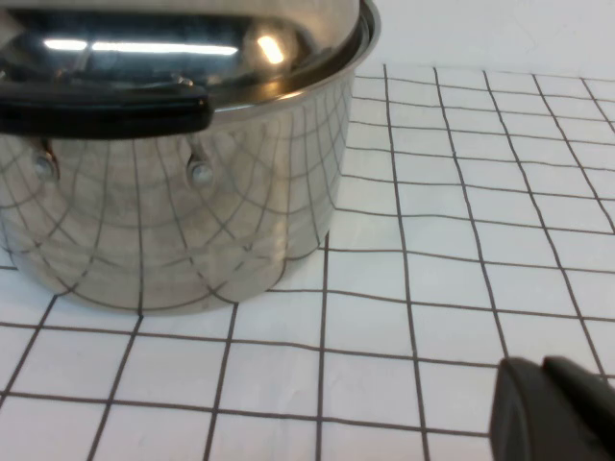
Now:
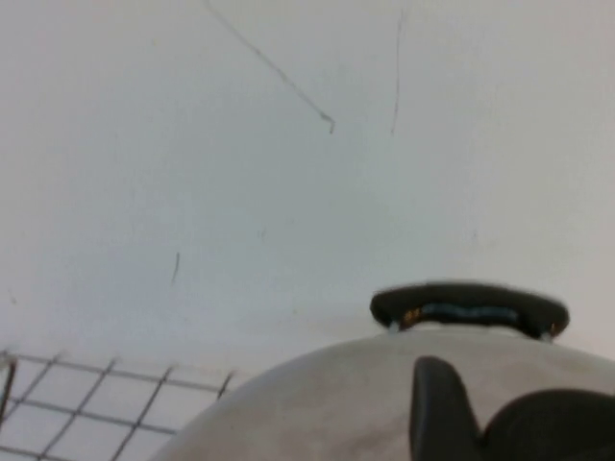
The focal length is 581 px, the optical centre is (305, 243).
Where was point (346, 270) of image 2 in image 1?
out of view
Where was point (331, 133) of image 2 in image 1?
out of view
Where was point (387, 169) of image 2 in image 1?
out of view
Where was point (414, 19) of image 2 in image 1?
out of view
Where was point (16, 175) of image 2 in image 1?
out of view
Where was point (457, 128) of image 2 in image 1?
out of view
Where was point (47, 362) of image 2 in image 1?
out of view
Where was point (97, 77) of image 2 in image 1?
out of view
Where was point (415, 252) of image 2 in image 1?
out of view
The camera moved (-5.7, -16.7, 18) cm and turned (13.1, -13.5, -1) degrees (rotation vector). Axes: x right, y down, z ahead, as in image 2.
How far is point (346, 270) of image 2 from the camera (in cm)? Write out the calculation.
Match in image 1: out of view, so can't triangulate
Depth ≈ 39.0 cm
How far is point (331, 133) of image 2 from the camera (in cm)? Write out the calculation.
Match in image 1: out of view, so can't triangulate
Depth ≈ 34.1 cm
